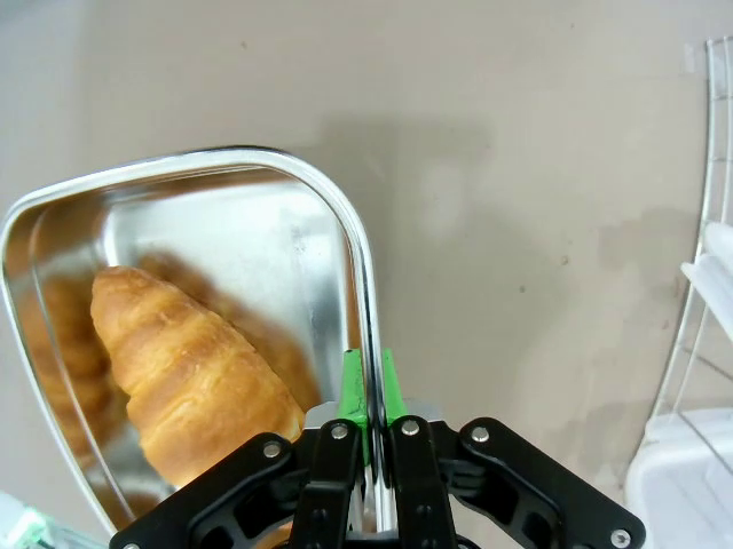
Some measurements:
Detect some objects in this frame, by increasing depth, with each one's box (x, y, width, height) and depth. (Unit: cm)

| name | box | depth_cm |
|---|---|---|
| golden brown croissant | [141, 253, 181, 158] | 19.5 |
| white wire rack | [652, 37, 81, 439] | 20.4 |

